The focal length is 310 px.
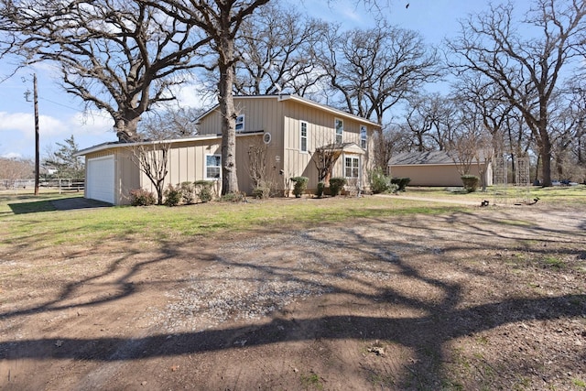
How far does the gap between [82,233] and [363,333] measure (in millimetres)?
6270

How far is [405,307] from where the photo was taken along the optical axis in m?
2.97

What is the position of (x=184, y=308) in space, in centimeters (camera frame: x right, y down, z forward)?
(-106, 110, 300)

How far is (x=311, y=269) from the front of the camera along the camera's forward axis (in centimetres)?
409

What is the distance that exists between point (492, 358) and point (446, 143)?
35.3 metres

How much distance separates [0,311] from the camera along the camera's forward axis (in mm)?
2930

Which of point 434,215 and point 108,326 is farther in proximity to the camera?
point 434,215

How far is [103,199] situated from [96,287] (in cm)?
1310

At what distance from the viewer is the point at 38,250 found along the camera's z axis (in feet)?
16.8

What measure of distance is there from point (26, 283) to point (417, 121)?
4360 centimetres

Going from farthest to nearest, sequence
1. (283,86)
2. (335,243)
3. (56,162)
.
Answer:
(56,162) → (283,86) → (335,243)

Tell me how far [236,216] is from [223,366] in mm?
6779

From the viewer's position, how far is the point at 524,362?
84.7 inches

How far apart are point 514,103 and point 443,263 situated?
25.4 meters

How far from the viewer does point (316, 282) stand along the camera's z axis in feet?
11.9

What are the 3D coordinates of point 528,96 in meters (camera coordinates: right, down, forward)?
(19.20, -8.05, 25.03)

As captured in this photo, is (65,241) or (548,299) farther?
(65,241)

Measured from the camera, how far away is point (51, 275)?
389cm

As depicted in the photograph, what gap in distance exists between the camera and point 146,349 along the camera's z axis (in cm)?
234

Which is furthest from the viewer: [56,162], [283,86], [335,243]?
[56,162]

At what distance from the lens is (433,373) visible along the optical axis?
6.75 ft

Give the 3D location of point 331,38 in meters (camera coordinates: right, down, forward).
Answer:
(3.65, -14.78, 28.84)

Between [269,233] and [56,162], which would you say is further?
[56,162]
